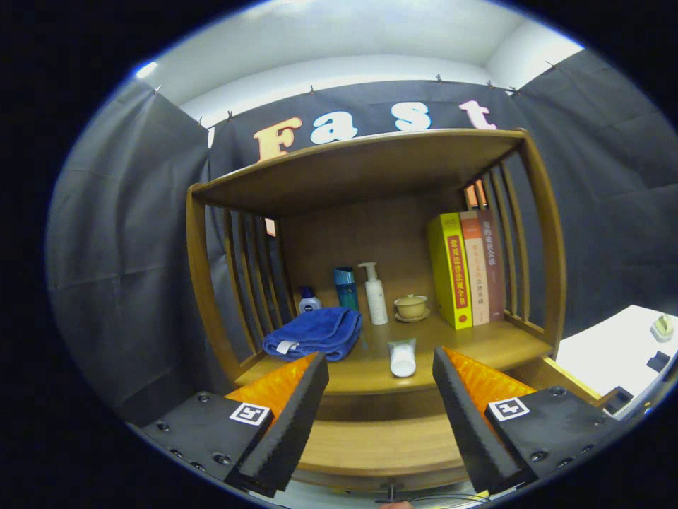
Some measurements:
Operator: Now find how far the white tube at (402, 356) is from the wooden countertop at (486, 346).
Robot: roughly 15.6 cm
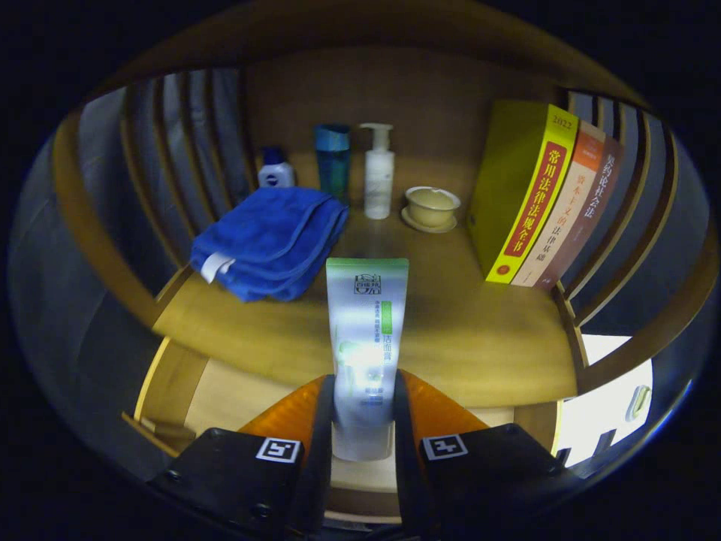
Operator: Now find how far the small blue-capped bottle at (276, 169) is from the teal bottle at (333, 160).
Robot: roughly 11.1 cm
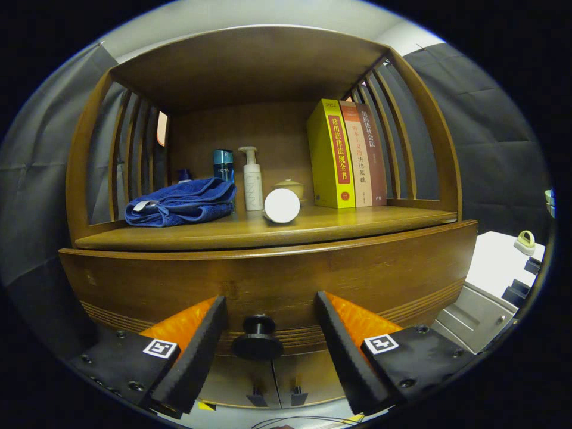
Operator: Now find how far the spot at pixel (209, 226) is from the worktop at (336, 223).
Robot: roughly 14.9 cm
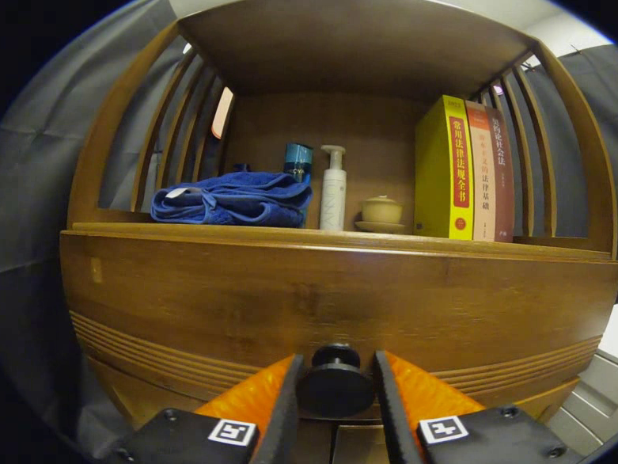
Operator: Now find how far the wooden drawer at (335, 301) is from the soft blue cloth towel at (236, 199).
Robot: roughly 18.0 cm
